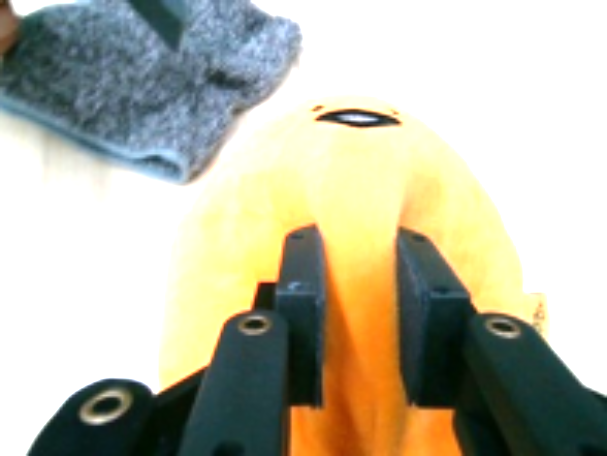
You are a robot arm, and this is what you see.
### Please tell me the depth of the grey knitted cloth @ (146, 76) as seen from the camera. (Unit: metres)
approximately 0.241 m

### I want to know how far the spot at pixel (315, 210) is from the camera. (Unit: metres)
approximately 0.091 m

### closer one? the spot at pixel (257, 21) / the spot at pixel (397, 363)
the spot at pixel (397, 363)

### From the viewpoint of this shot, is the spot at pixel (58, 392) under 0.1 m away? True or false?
false

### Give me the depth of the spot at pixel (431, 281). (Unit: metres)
approximately 0.073 m

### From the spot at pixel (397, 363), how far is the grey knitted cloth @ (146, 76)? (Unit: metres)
approximately 0.225 m

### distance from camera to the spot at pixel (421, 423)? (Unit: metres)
approximately 0.084 m

